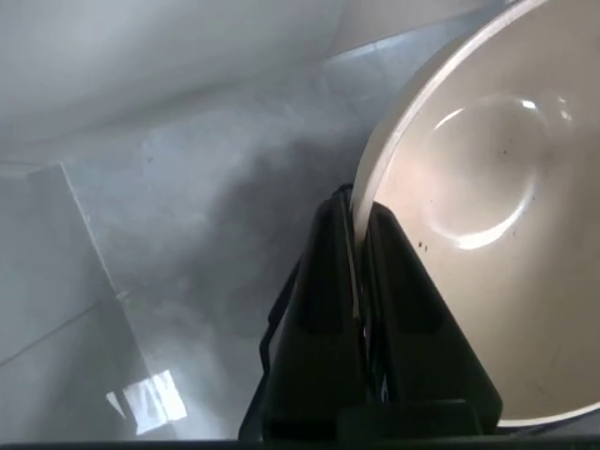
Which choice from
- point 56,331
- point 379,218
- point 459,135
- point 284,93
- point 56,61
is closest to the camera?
point 379,218

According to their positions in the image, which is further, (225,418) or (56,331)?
(225,418)

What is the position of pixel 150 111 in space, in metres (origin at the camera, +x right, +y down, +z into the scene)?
(-0.157, -0.120, 0.441)

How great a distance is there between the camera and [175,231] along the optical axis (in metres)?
0.68

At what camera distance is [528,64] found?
0.447 ft

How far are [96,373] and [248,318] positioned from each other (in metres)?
0.24

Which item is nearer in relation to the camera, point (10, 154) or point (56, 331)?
point (10, 154)

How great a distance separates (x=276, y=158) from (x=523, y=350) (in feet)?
1.83

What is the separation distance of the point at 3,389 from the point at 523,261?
492 millimetres

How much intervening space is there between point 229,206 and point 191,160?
0.09 m

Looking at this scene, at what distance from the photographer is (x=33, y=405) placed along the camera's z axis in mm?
454

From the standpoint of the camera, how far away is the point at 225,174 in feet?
2.21

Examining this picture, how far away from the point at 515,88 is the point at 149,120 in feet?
1.37

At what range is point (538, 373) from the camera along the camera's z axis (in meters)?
0.15

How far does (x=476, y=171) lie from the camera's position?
0.524 feet

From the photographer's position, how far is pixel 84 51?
266mm

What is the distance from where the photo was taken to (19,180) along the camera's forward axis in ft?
1.80

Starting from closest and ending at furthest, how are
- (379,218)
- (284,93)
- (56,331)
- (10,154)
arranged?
(379,218) → (10,154) → (56,331) → (284,93)

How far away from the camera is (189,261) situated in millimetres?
690

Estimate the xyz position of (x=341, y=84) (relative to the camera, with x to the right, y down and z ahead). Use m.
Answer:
(0.069, -0.227, 0.657)

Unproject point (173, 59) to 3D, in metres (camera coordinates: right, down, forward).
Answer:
(-0.099, -0.130, 0.327)

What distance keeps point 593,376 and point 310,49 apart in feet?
1.27

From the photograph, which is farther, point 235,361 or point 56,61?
point 235,361
